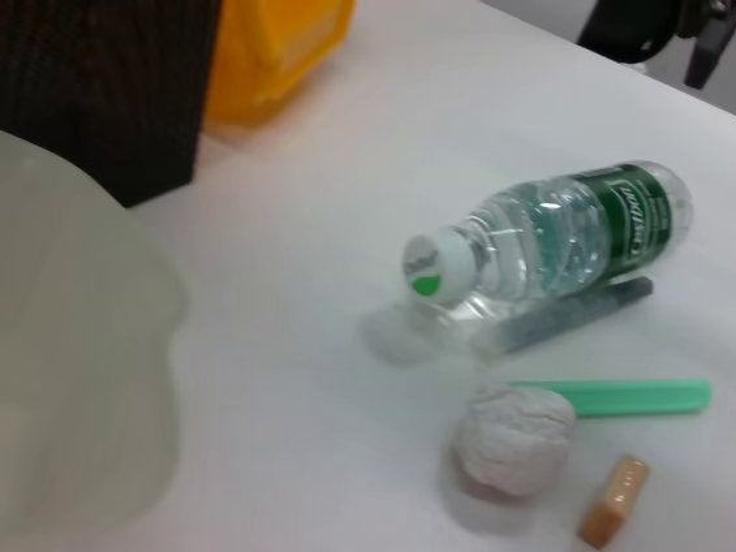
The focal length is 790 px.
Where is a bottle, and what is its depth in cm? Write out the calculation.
Location: (560, 234)
Endpoints: (536, 181), (558, 295)
Apparent span = sqrt((558 - 536)^2 + (295 - 181)^2) = 116 px
True span ≈ 5.6 cm
Depth = focal length * true span / apparent span = 790 * 5.6 / 116 = 38.1 cm
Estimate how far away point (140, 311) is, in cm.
25.4
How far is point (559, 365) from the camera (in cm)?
37.8
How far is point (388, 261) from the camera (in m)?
0.40
